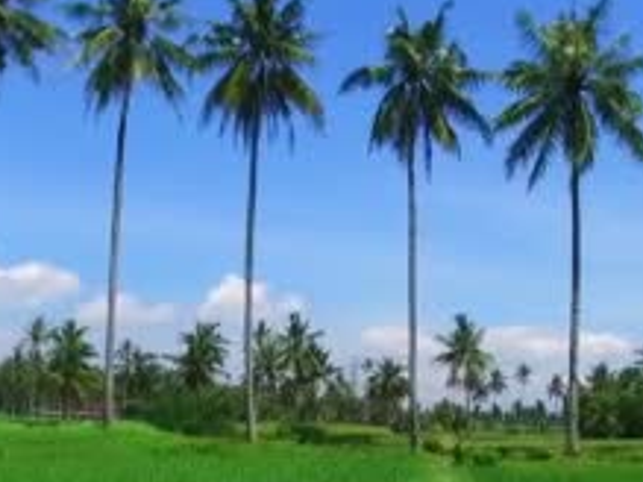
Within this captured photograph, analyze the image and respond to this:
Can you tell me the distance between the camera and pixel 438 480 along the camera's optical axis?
22.2 metres

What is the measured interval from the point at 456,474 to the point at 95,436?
37.7 ft

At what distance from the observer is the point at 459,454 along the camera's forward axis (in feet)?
128

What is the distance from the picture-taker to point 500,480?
2607 cm

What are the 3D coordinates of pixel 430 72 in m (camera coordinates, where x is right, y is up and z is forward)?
(4.11, 6.45, 45.74)

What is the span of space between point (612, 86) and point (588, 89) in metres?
0.86

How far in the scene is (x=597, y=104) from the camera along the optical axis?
43597 mm

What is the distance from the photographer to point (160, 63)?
147 feet

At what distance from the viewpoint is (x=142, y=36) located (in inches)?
1747

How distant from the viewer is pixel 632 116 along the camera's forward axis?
4321cm

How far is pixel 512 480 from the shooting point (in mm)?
25747

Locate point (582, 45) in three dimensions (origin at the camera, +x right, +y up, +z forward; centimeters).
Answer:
(935, 702, 4332)

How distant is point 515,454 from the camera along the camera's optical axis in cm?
3977

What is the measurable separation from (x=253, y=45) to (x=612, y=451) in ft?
64.2

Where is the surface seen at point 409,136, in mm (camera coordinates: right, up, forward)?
(3363, 4025, 46172)

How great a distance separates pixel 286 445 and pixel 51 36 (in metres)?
17.6
